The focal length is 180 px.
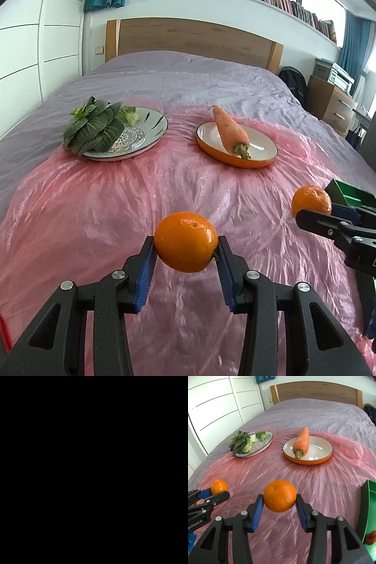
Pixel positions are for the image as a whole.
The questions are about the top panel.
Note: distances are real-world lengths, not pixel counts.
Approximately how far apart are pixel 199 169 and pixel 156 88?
0.47 meters

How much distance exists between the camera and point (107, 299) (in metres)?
0.06

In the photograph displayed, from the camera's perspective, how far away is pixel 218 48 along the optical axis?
1.15 meters

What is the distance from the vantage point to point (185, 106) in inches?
16.14

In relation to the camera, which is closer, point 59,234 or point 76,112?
point 59,234

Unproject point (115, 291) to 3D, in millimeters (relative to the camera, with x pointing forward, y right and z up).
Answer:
(62, -31, -44)

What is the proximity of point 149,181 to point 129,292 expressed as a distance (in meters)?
0.17

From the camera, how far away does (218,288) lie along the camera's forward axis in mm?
150

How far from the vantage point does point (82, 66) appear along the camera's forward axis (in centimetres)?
116.7

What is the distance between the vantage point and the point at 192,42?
1.11 m

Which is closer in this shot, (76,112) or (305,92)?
(76,112)

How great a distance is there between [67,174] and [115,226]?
0.12 meters

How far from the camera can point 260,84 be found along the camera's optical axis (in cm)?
96.0

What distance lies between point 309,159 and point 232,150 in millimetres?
214

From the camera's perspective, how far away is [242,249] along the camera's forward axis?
183mm

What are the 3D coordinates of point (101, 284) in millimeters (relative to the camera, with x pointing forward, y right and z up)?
(64, -39, -43)

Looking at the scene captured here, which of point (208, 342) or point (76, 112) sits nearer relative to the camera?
point (208, 342)

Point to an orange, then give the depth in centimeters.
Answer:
(185, 242), 9.6 centimeters
